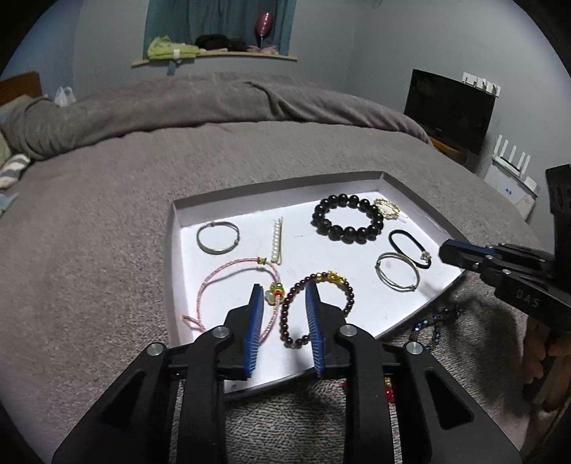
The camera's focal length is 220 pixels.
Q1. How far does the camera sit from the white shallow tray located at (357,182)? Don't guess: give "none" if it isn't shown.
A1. Seen from the camera, the white shallow tray located at (357,182) lies at a depth of 29.2 centimeters.

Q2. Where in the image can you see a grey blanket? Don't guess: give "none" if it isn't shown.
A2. (106,250)

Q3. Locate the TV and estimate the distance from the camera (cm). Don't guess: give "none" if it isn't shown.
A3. (449,106), 98.8 centimeters

